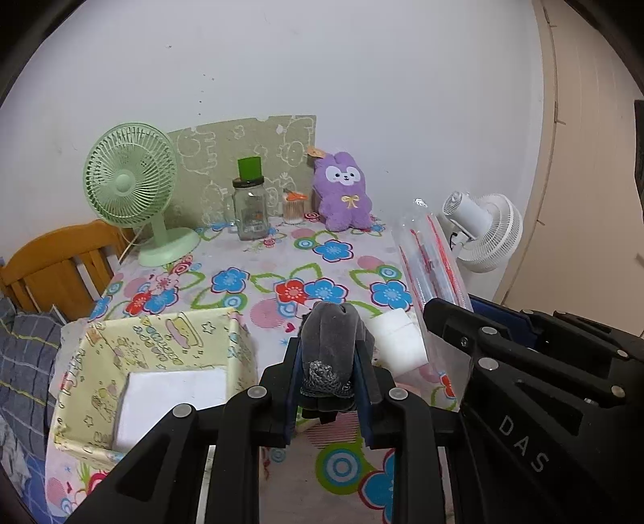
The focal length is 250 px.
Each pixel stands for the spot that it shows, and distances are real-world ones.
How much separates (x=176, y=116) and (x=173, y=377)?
605 mm

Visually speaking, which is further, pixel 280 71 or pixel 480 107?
pixel 480 107

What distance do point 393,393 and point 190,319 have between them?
215 millimetres

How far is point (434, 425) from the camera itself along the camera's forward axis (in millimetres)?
63

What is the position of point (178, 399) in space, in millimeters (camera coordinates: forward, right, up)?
(231, -171, -138)

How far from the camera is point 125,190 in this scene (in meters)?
0.32

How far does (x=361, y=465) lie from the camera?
193 millimetres

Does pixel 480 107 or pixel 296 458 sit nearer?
pixel 296 458

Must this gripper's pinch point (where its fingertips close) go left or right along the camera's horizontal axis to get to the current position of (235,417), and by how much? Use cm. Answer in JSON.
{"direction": "left", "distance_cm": 2.7}

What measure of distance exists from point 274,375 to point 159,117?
0.70 m

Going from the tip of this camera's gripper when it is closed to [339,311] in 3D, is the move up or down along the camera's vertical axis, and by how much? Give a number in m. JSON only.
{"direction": "up", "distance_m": 0.021}

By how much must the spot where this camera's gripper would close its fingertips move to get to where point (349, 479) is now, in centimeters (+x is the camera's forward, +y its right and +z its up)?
(5.1, 2.4, -15.4)

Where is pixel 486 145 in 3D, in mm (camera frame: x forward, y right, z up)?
(710, 637, 534)

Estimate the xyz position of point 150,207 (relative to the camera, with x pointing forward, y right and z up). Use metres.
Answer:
(0.384, -0.342, 0.146)

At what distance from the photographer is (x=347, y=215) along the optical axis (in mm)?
584

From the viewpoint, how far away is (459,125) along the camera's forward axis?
0.65 meters

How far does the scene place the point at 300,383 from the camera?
10.0 centimetres

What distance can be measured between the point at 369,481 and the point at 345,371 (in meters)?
0.17

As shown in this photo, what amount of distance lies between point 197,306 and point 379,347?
293 mm

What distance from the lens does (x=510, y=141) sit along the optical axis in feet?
2.35

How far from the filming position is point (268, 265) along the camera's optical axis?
0.47m

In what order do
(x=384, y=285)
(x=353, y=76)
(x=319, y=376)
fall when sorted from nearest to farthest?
(x=319, y=376)
(x=384, y=285)
(x=353, y=76)

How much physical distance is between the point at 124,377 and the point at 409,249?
0.36m

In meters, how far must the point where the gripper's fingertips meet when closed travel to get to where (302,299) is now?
0.27

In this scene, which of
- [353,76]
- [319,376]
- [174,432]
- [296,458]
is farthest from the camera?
[353,76]

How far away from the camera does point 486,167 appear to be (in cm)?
76.6
